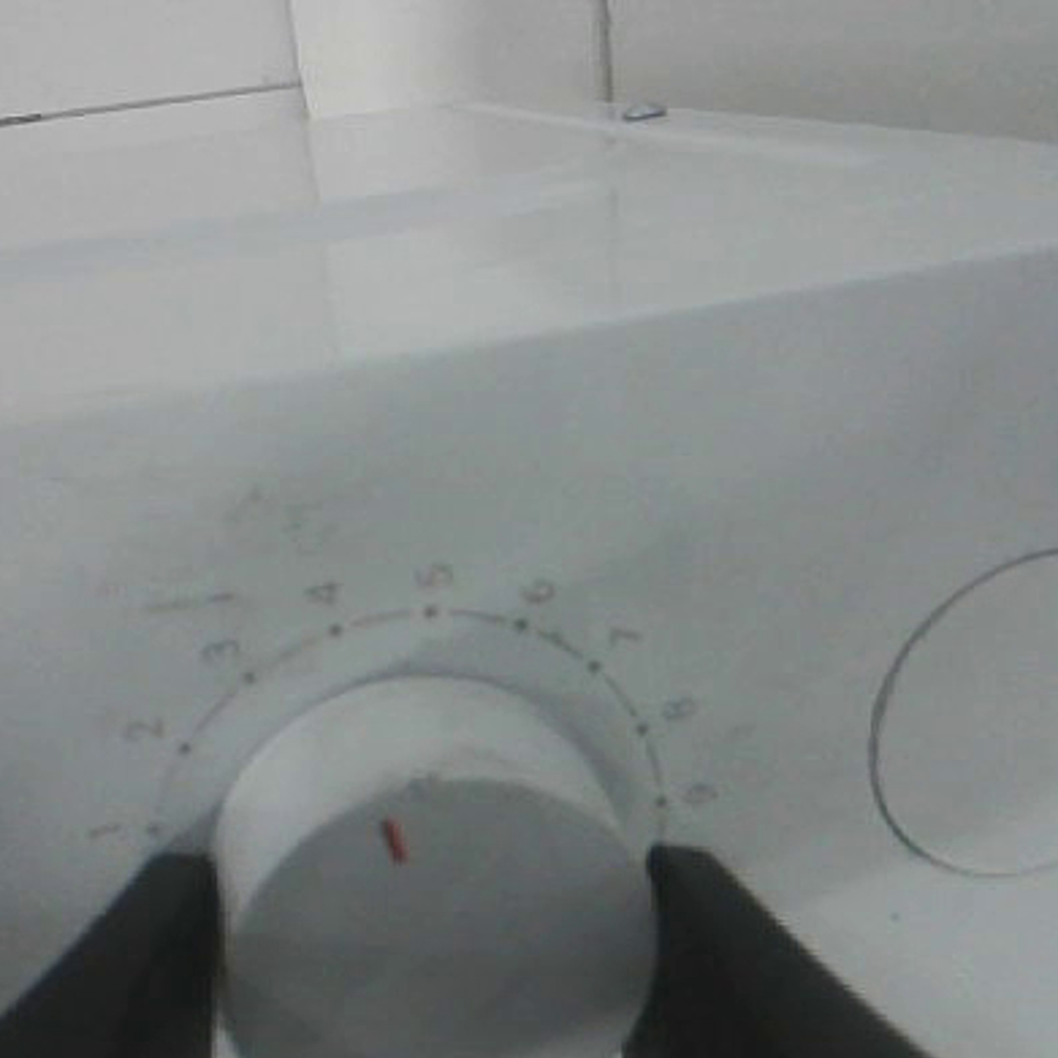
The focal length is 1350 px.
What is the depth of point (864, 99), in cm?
22.9
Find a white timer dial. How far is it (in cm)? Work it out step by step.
Pixel: (427, 910)
Endpoints: (223, 921), (648, 893)
Span in the image = √((648 - 223)² + (921 - 893)²) = 426 px
Actual span ≈ 3.4 cm
Distance from the camera = focal length · actual span / span in the image = 1350 · 3.4 / 426 = 10.8 cm
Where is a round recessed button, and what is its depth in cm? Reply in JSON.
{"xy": [1037, 712], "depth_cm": 13.3}
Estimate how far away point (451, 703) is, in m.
0.114
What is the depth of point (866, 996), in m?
0.143
